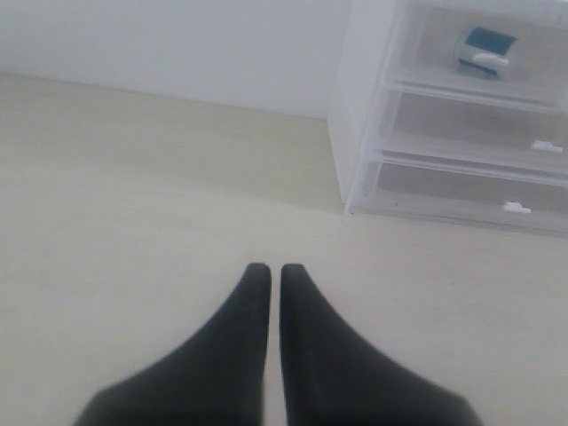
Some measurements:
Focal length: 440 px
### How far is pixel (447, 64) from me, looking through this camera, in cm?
39.1cm.

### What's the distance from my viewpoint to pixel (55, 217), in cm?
40.3cm.

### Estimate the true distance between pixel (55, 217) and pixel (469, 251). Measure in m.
0.407m.

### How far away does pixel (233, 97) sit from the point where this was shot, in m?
0.636m.

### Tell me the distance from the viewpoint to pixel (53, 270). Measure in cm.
35.2cm.

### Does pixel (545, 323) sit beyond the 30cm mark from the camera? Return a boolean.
True

